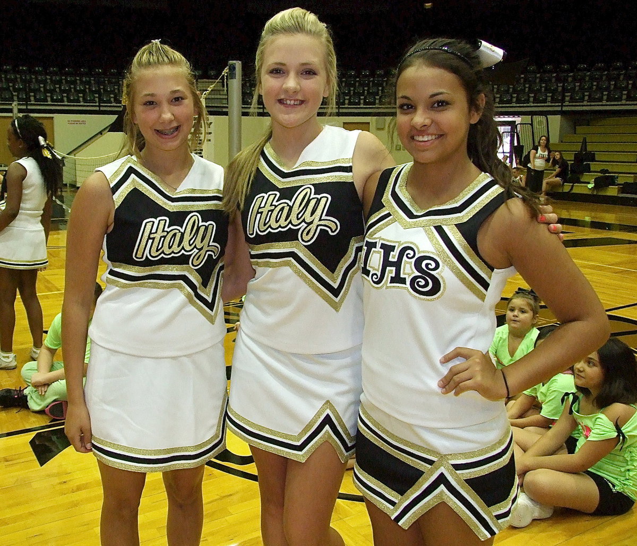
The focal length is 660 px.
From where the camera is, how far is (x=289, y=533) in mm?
1629

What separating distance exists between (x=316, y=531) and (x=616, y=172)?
15.2 meters

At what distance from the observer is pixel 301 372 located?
164cm

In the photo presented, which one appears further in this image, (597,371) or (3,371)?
(3,371)

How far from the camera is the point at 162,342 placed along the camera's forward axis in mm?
1666

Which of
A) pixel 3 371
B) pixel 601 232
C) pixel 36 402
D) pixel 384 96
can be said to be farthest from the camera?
pixel 601 232

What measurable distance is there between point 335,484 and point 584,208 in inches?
516

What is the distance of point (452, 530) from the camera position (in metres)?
1.39

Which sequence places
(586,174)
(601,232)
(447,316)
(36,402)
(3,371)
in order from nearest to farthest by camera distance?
(447,316) → (36,402) → (3,371) → (601,232) → (586,174)

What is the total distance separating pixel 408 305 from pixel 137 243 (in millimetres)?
717

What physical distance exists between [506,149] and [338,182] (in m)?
15.9

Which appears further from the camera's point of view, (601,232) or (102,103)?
(102,103)

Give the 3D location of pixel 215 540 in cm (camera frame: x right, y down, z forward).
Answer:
(-38, 99, 242)

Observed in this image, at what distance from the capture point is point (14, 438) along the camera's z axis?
329cm

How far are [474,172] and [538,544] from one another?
1716 millimetres

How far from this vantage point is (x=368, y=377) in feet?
4.85

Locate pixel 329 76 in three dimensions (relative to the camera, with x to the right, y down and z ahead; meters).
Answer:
(0.03, -0.51, 1.71)

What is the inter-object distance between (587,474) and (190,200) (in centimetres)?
204

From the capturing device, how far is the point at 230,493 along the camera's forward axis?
276cm

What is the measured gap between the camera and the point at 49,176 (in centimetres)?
423

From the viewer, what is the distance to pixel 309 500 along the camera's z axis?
63.5 inches

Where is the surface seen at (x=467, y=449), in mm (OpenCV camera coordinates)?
(313, 371, 1379)

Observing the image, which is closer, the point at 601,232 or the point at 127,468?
the point at 127,468
